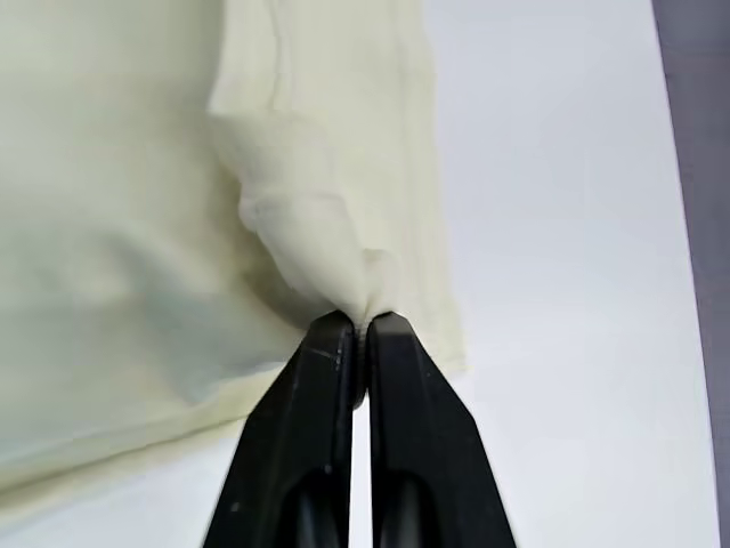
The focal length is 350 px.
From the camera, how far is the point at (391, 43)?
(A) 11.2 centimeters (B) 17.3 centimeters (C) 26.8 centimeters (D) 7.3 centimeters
B

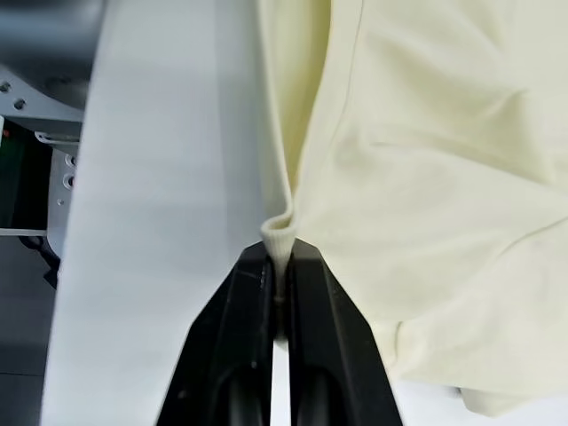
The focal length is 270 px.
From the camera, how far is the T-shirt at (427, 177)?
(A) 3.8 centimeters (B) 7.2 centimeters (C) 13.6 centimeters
C

